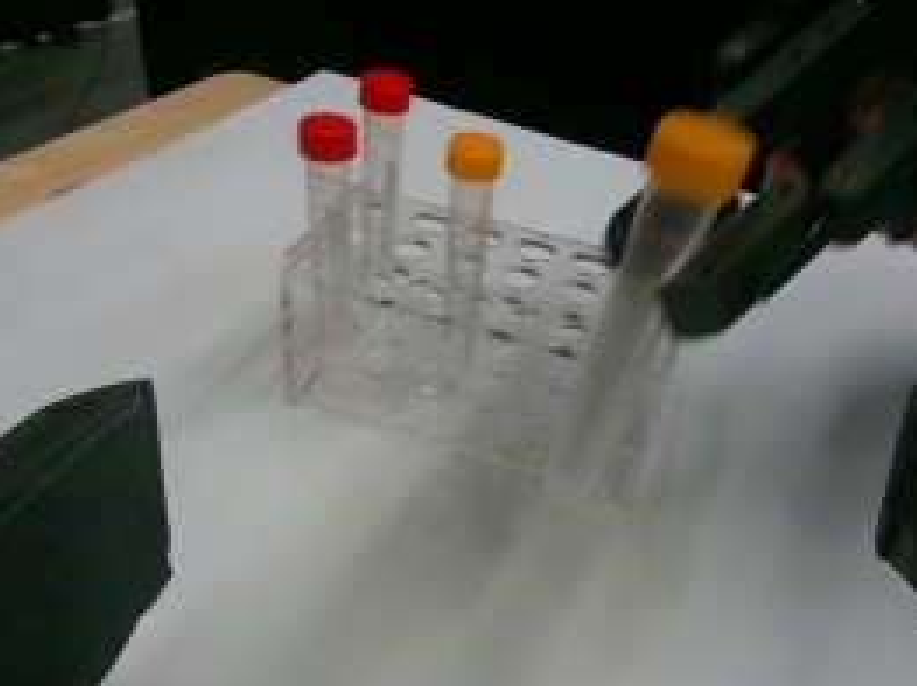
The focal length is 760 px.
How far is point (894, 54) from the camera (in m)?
0.198
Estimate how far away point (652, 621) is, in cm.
27.2
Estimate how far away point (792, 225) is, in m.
0.173
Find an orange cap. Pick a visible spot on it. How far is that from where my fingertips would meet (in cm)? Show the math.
Where the fingertips would meet: at (516, 436), depth ≈ 11.4 cm
Orange cap: at (701, 148), depth ≈ 15.3 cm
Ahead = object depth − fingertip depth = 15.3 − 11.4 = 3.9 cm
Right of the fingertips ≈ 4.1 cm
Down from the fingertips ≈ -5.6 cm
Total distance = √(ahead² + right² + down²) = √(3.9² + 4.1² + (-5.6)²) = 8.0 cm
